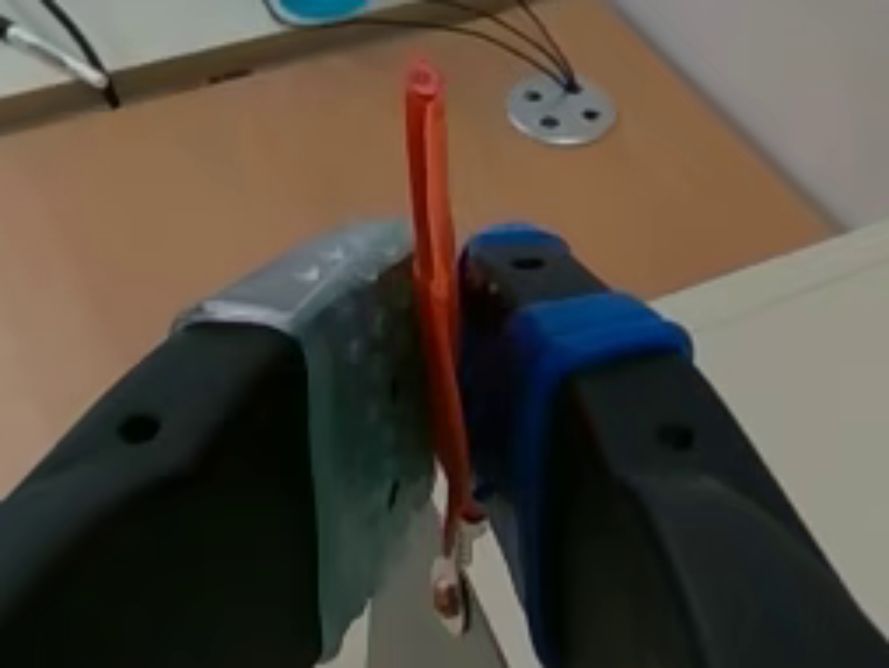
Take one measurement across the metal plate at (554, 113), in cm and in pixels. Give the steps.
Real span ≈ 7.4 cm
Opposite edges: (508, 104), (615, 120)
Span in the image = √((615 - 508)² + (120 - 104)²) = 108 px
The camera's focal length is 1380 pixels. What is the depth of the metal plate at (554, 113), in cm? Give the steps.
Distance = focal length · real span / span in the image = 1380 · 7.4 / 108 = 94.6 cm
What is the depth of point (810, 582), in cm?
7.5
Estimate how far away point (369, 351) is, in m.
0.113
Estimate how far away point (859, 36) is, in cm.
81.2
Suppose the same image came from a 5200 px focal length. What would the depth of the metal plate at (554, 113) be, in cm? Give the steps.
Distance = focal length · real span / span in the image = 5200 · 7.4 / 108 = 356.3 cm
